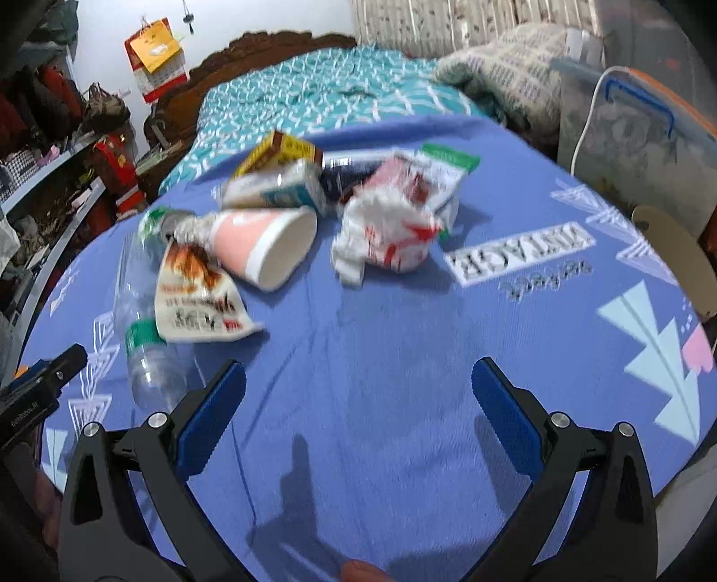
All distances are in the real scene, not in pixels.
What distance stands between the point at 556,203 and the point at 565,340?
0.195 meters

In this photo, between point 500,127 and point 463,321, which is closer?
point 463,321

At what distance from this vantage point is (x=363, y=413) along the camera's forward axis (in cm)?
14.6

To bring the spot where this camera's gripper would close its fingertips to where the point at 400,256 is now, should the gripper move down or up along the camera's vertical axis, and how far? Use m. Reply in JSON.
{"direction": "up", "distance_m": 0.058}

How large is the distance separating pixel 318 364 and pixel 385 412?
0.177 ft

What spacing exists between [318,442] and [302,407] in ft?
0.080

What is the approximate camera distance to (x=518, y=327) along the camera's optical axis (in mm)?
164

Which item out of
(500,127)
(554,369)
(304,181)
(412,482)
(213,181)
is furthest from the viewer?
(213,181)

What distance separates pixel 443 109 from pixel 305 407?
0.704 metres

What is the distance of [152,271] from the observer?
0.928 feet

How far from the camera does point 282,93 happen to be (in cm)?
122.6

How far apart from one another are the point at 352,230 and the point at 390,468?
0.164m

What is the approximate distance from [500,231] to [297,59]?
2.115m

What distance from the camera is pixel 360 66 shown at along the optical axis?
1.407 m

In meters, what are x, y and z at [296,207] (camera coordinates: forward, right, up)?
(0.243, -0.058, 0.074)

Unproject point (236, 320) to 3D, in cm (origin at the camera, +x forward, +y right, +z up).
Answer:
(19.5, -9.4, -2.5)

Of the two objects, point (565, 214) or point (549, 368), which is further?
point (565, 214)

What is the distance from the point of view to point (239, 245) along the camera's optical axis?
21.1 cm

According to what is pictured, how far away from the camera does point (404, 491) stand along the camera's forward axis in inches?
4.43

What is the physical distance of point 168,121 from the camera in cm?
142.5

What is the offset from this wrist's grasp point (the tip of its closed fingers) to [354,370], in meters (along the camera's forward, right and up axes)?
(0.036, -0.004, -0.015)

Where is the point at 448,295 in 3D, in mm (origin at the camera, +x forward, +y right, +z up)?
(192, 65, -6)

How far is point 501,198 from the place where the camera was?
0.889 feet

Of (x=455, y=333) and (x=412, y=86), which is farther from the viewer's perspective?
(x=412, y=86)

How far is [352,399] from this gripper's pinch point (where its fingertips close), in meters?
0.038

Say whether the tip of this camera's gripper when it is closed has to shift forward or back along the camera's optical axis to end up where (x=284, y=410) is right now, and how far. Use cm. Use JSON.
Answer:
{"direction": "forward", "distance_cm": 2.3}

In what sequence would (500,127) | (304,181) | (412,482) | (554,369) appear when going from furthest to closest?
(500,127) → (304,181) → (554,369) → (412,482)
